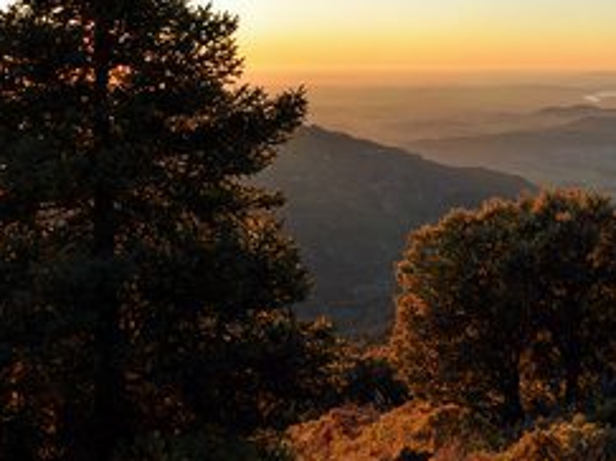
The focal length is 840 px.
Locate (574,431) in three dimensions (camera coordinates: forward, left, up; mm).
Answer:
(17992, -5071, -3806)

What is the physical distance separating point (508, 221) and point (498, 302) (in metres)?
2.70

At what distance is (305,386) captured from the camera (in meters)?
12.9

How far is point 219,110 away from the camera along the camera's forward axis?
41.6 ft

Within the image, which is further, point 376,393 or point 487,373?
point 376,393

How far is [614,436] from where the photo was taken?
18.6 m

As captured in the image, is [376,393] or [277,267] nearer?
[277,267]

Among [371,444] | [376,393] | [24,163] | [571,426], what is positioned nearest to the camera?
[24,163]

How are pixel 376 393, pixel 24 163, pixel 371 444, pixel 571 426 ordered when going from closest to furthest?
pixel 24 163, pixel 571 426, pixel 371 444, pixel 376 393

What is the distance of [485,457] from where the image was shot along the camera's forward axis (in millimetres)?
18981

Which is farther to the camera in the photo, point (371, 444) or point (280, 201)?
point (371, 444)

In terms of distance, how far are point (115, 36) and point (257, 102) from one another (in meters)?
2.42

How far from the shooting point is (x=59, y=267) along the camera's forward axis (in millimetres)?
11427

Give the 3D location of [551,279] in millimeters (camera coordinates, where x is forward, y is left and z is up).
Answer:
(27408, -7292, -1344)

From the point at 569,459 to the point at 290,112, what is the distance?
8.75 meters

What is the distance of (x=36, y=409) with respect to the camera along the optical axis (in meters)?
12.7

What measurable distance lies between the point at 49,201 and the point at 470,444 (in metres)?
14.5

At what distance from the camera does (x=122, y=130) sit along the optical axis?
1205 centimetres

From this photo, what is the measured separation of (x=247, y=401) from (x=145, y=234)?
286 centimetres

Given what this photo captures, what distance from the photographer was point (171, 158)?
12.7 meters

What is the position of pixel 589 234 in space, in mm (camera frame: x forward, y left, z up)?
(27599, -8535, 54)

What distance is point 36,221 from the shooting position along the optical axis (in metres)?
12.5

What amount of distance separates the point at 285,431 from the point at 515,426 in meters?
14.2
